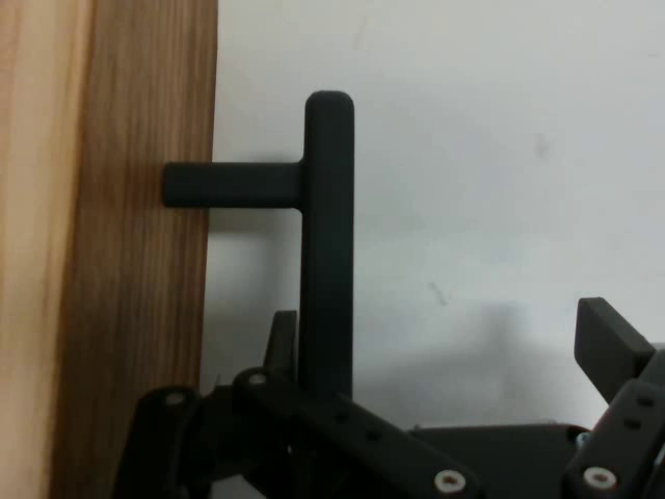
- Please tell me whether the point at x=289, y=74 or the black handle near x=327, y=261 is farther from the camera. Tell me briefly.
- Farther: the point at x=289, y=74
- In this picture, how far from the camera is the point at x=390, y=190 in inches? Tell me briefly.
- Roughly 9.6 inches.
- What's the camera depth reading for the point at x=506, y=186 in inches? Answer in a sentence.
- I'd say 9.4 inches.
